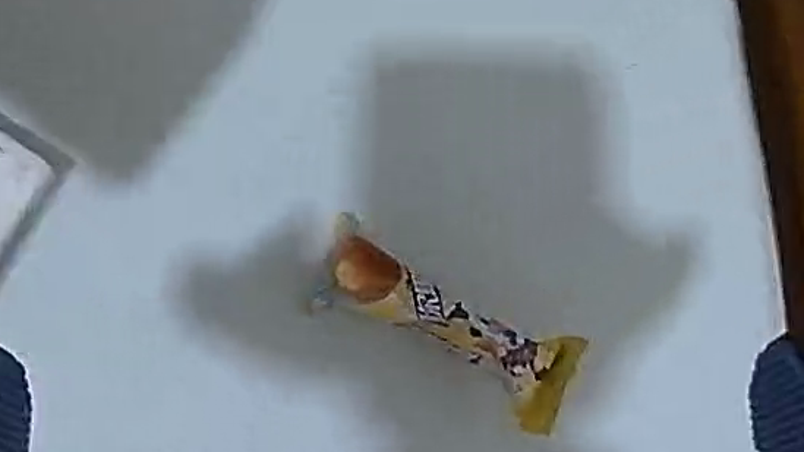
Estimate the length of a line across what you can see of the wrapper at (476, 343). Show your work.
Real size ~ 9.6 cm
Edge pixels: (325, 261), (567, 393)
Size in the image = sqrt((567 - 325)**2 + (393 - 261)**2) = 276 px
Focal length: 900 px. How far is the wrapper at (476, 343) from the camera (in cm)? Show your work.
Distance from the camera = focal length * real size / size in the image = 900 * 9.6 / 276 = 31.3 cm
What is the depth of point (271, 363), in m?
0.303
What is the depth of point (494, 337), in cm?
30.3
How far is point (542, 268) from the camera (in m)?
0.355
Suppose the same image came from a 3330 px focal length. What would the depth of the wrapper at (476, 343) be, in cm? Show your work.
Distance from the camera = focal length * real size / size in the image = 3330 * 9.6 / 276 = 115.8 cm
